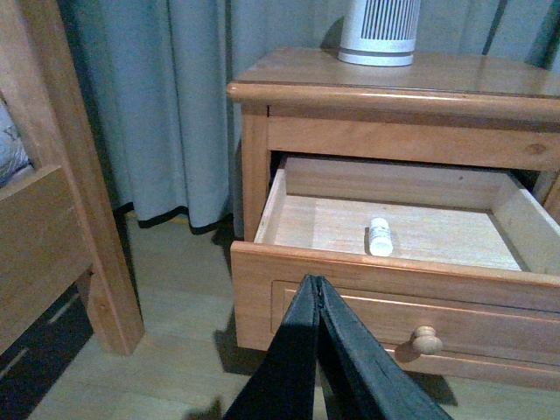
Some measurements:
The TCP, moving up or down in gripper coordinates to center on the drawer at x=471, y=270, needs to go 114 mm down.
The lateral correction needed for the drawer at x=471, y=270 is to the right.
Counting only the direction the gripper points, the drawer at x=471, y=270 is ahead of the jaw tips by 148 mm.
